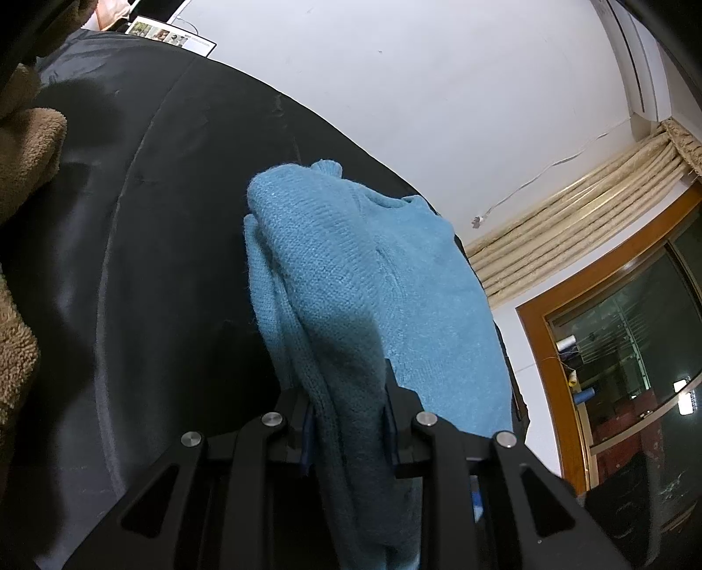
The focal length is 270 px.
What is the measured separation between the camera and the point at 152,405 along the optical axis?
0.076m

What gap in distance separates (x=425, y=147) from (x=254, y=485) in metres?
1.169

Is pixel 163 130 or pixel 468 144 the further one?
pixel 468 144

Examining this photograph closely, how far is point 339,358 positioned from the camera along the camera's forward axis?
0.086 meters

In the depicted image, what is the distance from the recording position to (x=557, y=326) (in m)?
1.062

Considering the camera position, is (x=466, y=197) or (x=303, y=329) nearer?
(x=303, y=329)

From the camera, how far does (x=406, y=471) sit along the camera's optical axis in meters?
0.066

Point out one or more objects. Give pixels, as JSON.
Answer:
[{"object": "wood-framed window", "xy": [623, 350]}, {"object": "black cover", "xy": [131, 263]}, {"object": "blue knitted sweater", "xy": [373, 272]}, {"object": "brown fleece garment", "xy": [21, 175]}]

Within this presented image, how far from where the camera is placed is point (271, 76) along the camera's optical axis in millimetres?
666

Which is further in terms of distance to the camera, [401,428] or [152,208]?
[152,208]

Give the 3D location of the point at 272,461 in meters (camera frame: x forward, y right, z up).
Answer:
(0.063, -0.020, -0.045)

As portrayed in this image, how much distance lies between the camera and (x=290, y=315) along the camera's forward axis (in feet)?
0.301

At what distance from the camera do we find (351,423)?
0.085 meters

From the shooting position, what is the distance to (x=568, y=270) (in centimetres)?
103.6

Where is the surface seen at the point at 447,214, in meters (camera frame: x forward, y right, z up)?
(1.248, 0.516, 0.424)

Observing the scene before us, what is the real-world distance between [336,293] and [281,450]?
52 mm

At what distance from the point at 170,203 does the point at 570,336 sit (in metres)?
1.560

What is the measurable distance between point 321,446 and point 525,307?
1.457 metres
